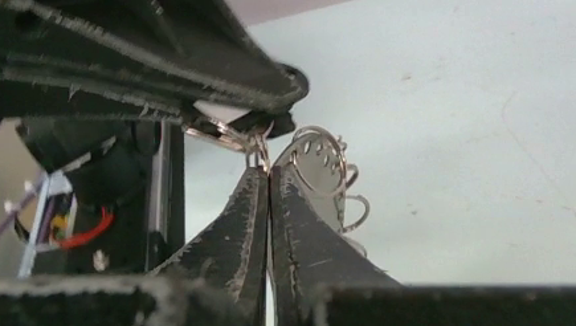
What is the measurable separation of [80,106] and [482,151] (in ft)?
1.32

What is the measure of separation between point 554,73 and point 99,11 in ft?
1.59

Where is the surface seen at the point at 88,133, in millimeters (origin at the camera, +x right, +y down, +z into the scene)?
(-159, -24, 447)

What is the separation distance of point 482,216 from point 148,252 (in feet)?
0.90

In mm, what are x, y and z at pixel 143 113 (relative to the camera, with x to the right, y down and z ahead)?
(-45, -16, 175)

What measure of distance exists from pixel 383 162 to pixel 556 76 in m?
0.19

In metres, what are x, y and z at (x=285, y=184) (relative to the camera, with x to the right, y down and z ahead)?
(-0.001, 0.005, 0.126)

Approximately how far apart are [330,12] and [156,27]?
0.55m

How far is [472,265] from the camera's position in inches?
17.05

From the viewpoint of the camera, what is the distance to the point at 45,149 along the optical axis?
0.44m

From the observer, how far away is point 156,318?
0.110ft

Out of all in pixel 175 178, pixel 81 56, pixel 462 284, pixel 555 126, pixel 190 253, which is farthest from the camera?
pixel 175 178

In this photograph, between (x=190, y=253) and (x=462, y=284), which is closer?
(x=190, y=253)

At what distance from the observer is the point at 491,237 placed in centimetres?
44.4

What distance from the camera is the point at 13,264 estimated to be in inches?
20.46

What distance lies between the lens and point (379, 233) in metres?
0.47

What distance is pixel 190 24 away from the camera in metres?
0.19

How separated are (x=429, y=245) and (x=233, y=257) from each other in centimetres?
38.6

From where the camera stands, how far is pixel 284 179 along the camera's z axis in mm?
129

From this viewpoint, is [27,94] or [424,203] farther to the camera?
[424,203]

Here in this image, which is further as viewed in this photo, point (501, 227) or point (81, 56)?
point (501, 227)

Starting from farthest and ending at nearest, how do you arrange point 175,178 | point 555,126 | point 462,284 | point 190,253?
1. point 175,178
2. point 555,126
3. point 462,284
4. point 190,253

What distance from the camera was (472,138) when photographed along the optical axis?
514 millimetres
